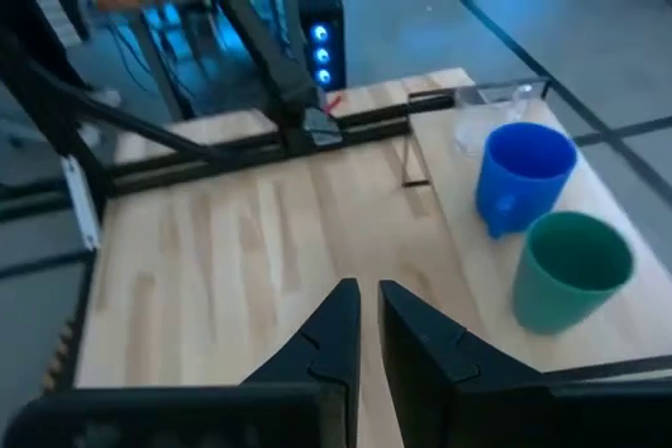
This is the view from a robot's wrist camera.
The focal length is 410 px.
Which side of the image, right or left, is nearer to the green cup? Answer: right
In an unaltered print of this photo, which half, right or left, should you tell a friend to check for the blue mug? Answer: right
